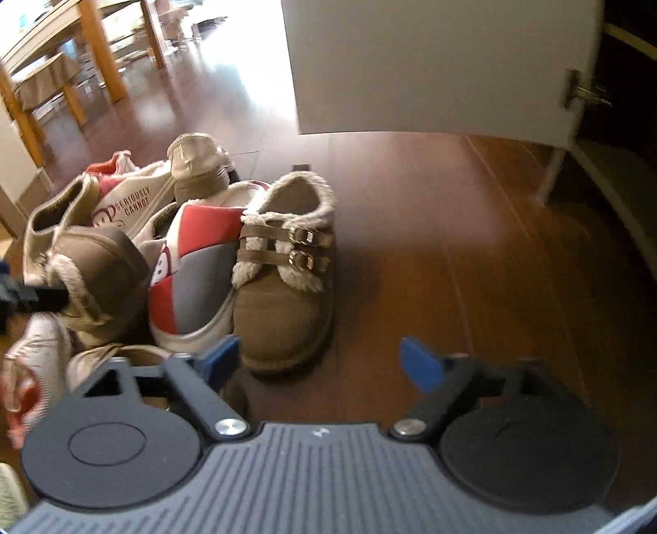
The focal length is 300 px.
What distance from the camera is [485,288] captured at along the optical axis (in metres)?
0.304

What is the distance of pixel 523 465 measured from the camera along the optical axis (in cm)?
3.6

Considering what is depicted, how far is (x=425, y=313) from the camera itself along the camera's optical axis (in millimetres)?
295

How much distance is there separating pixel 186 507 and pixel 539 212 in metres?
0.516

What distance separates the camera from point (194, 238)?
0.279 metres

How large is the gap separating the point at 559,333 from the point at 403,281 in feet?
0.649

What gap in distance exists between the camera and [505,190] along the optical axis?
41.3 centimetres

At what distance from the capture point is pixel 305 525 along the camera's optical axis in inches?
1.26

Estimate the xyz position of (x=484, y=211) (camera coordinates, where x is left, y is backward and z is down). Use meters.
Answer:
(-0.241, -0.385, -0.085)

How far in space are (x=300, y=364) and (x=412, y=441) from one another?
0.231m

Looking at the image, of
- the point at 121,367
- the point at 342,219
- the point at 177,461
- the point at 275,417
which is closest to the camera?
the point at 177,461

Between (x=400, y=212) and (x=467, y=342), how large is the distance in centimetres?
20.0

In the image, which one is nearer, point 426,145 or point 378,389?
point 378,389

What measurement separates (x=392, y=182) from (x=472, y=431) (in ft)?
1.438

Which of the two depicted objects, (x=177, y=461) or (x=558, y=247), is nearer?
(x=177, y=461)

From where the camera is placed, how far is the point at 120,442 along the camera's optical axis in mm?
43

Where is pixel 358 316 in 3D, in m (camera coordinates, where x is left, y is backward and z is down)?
(-0.042, -0.303, 0.047)

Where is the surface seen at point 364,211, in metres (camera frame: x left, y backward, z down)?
(-0.064, -0.406, -0.080)

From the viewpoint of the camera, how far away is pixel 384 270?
337 millimetres

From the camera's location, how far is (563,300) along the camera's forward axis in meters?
0.274

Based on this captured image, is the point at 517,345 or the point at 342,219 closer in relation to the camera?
the point at 517,345

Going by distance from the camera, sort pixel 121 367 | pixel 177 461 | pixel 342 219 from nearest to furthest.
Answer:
pixel 177 461 < pixel 121 367 < pixel 342 219

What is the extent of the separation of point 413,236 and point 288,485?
0.358m
